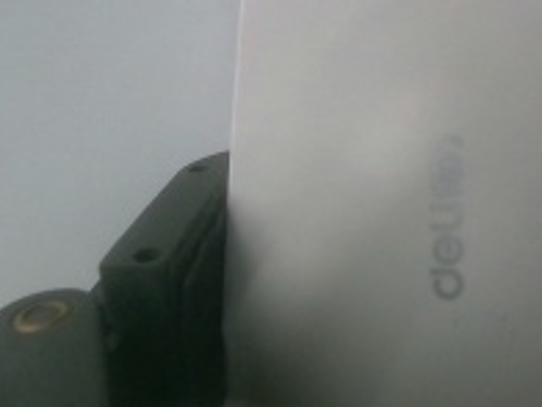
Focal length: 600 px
**How far off is the white eraser at pixel x=430, y=167 from whoever took this picture? Roughly is fine.**
81mm

**Compute the depth of point x=294, y=184 in camera coordinates. Roughly is fine.**
84mm

**What's the distance to point x=380, y=167 from the camera position? Roughly is fine.**
82mm

**How far from the camera would you say point x=9, y=325 is? Roughly is fine.**
70mm

**I wonder if point x=92, y=139 is further away from the camera than point x=153, y=405. (Y/N)**
Y

